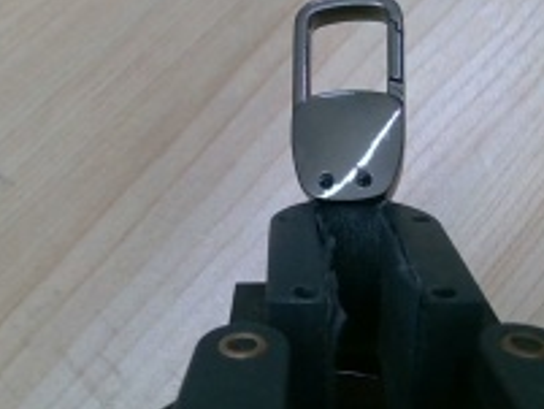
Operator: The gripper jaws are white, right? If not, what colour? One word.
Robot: Black
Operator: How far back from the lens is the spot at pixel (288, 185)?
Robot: about 18.0cm
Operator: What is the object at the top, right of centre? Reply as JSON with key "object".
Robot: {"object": "metal clip"}
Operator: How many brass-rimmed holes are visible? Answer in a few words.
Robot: Two brass-rimmed holes
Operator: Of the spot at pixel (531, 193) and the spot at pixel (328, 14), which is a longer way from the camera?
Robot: the spot at pixel (531, 193)
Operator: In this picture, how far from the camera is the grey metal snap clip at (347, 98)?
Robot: about 11.9cm
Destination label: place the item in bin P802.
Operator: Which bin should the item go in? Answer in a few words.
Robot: Bin P802
